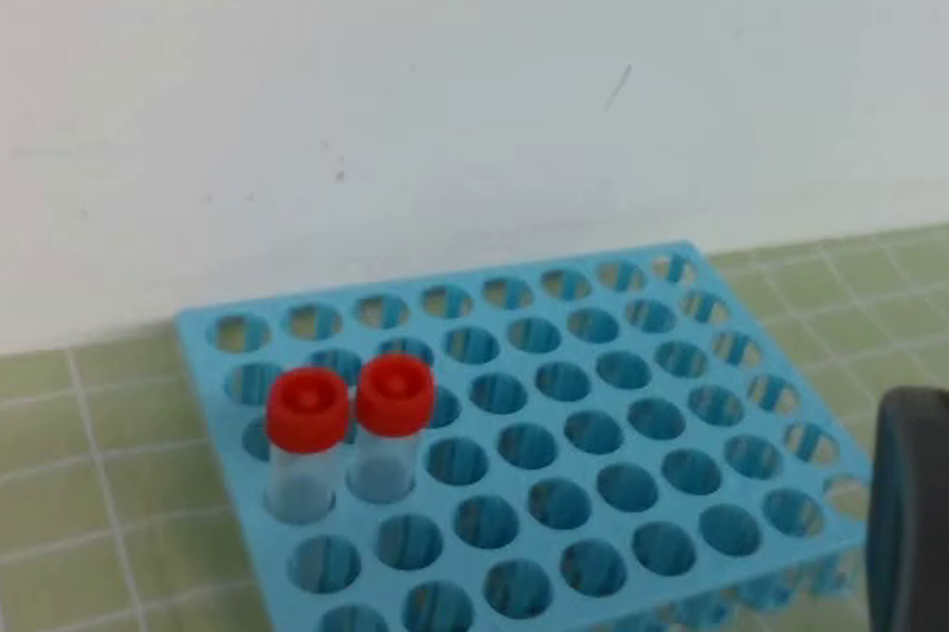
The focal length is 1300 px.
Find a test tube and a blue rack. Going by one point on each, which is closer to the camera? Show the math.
Test tube: at (396, 381), depth ≈ 49.3 cm
Blue rack: at (629, 460), depth ≈ 56.3 cm
Compare the depths: 49.3 < 56.3
Closer to the camera: test tube
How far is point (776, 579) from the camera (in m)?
0.567
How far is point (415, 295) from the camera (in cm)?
62.6
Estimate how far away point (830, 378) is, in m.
0.729
